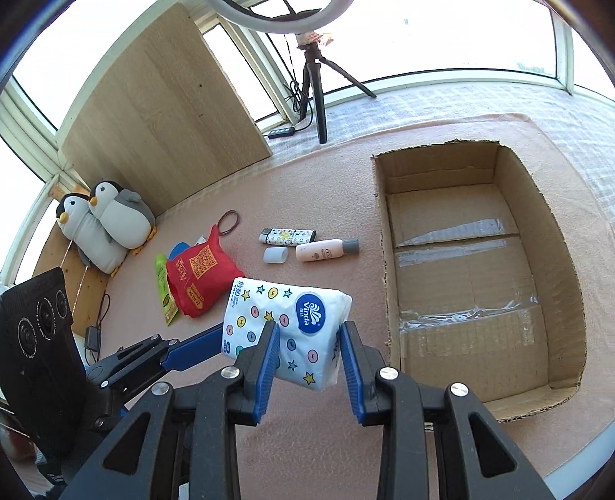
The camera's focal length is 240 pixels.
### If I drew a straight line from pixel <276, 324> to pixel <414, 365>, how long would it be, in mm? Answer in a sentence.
The distance of pixel <276, 324> from pixel <414, 365> is about 143 millimeters.

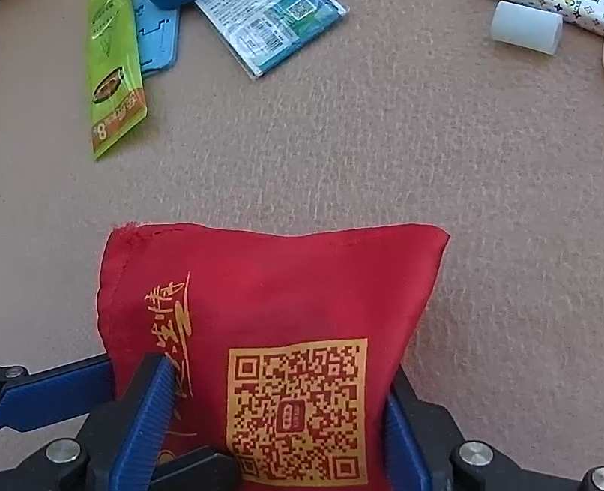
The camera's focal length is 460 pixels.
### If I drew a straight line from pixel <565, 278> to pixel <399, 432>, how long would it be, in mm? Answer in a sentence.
The distance of pixel <565, 278> from pixel <399, 432> is about 91 millimeters.

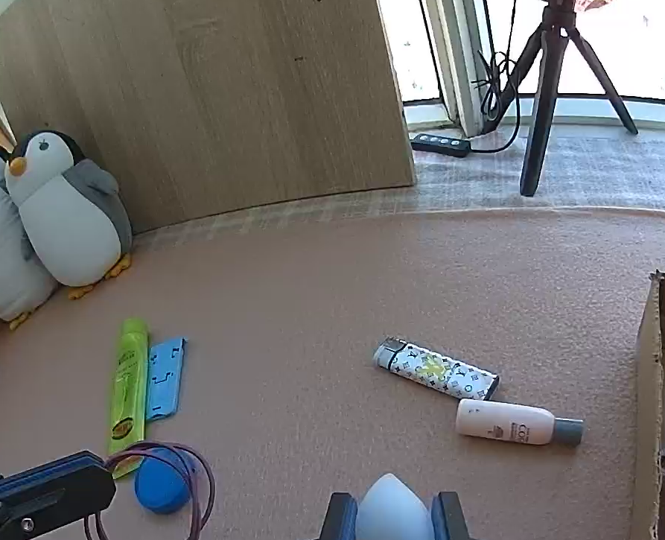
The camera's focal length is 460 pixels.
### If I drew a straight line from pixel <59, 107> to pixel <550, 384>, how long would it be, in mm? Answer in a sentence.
The distance of pixel <59, 107> from pixel <550, 384> is about 655 millimeters.

